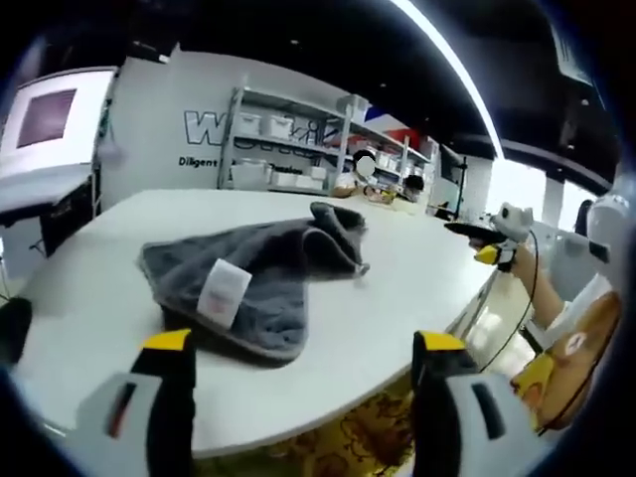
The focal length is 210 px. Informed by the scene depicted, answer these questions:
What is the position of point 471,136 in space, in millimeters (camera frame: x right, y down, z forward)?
(4160, -2680, 3796)

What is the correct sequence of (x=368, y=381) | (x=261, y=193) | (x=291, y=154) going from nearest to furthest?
(x=368, y=381)
(x=261, y=193)
(x=291, y=154)

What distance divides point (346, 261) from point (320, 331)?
0.153 m

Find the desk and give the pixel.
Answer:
[89,298]

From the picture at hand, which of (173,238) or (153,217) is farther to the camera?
(153,217)

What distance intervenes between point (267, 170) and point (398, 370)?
2572mm

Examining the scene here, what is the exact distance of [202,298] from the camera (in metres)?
0.139

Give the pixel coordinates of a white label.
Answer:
(223,291)

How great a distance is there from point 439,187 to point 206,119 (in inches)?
216.14

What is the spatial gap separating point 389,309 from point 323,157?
10.824ft

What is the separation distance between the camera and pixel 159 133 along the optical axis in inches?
71.19

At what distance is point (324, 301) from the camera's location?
0.834 ft

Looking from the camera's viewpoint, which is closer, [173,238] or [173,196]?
[173,238]

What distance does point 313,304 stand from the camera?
0.244m

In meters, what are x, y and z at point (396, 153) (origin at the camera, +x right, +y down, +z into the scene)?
(1.813, -1.864, 4.044)

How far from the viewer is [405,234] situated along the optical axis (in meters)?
0.728

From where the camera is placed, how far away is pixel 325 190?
272.5cm

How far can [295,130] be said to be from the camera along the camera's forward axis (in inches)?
112.53

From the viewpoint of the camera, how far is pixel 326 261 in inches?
13.26

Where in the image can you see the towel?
(260, 270)
